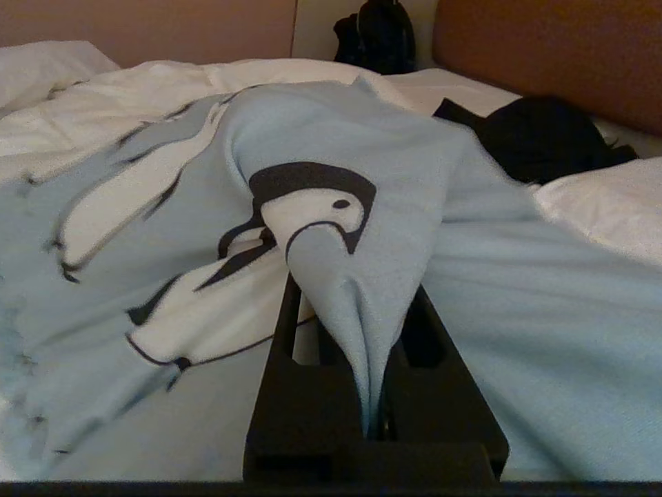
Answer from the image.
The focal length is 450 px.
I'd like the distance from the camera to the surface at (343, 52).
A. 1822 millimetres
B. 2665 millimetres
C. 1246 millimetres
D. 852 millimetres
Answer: A. 1822 millimetres
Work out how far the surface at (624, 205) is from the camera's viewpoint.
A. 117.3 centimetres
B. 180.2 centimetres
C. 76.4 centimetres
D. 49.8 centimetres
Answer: C. 76.4 centimetres
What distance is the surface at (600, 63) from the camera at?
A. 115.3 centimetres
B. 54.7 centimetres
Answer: A. 115.3 centimetres
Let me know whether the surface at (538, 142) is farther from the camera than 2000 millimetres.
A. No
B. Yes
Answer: A. No
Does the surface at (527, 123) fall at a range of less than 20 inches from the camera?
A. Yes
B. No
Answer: B. No
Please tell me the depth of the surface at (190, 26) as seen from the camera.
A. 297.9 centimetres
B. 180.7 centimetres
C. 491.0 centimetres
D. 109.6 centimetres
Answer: B. 180.7 centimetres
